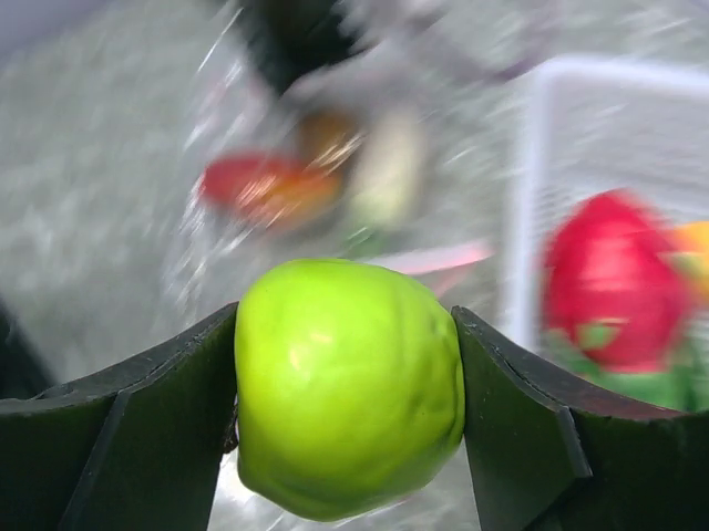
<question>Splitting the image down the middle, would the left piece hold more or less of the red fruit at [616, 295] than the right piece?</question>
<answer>less</answer>
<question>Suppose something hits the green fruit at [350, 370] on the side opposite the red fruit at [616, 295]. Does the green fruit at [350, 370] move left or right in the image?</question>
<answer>right</answer>
